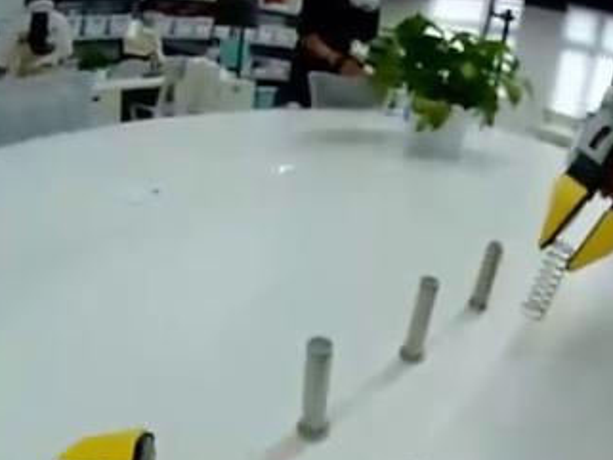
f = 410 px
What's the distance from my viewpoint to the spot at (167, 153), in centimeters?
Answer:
71.5 cm.
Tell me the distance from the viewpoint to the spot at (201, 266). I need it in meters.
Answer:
0.343 m.
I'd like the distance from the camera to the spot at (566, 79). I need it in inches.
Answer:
138.5 in.
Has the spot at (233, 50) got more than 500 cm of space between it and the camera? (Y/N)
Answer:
N.
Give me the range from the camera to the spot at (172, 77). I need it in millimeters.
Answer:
2574 mm.
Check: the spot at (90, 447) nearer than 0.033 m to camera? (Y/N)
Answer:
N.
